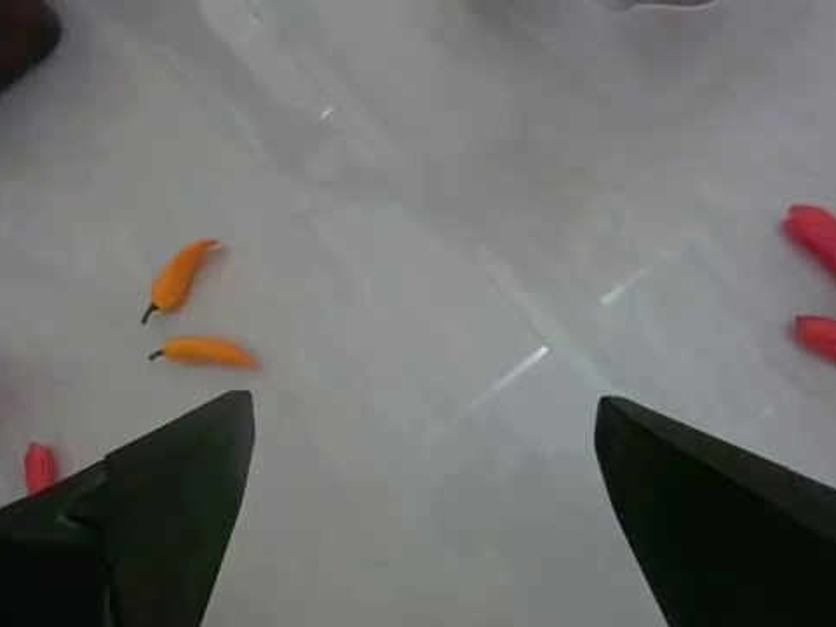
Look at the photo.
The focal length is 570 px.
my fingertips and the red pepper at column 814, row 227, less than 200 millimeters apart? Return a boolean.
false
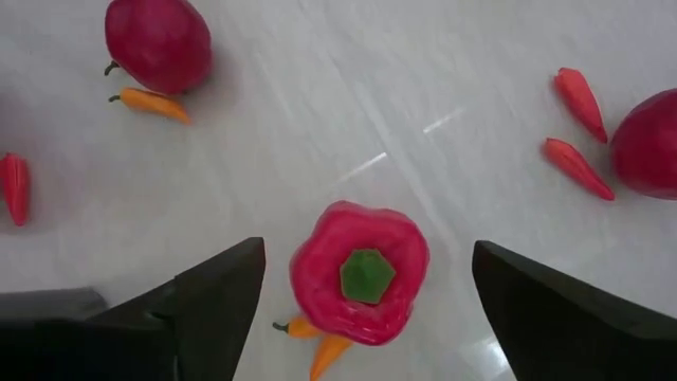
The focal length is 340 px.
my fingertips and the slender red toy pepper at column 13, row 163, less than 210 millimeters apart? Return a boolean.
false
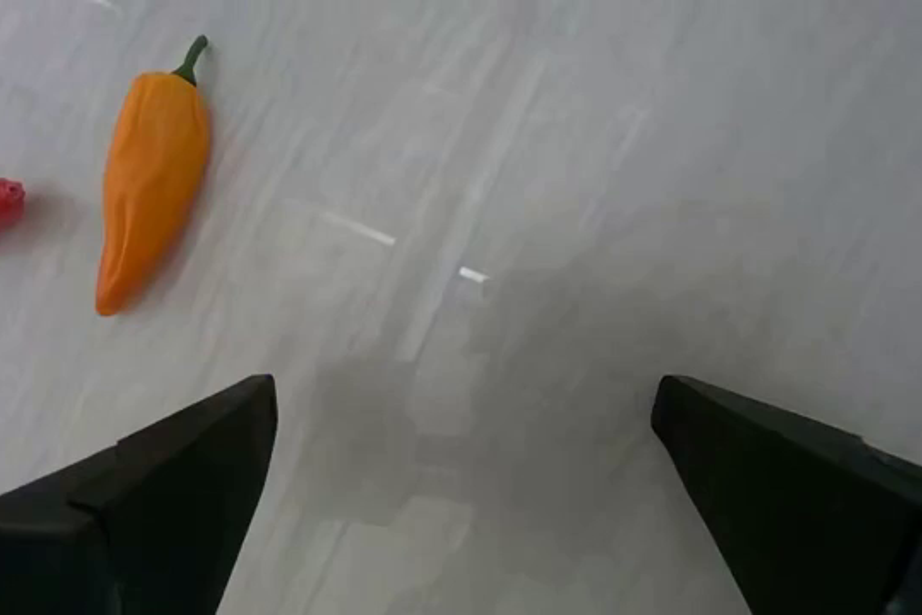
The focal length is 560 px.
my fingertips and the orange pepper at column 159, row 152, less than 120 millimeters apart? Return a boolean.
true
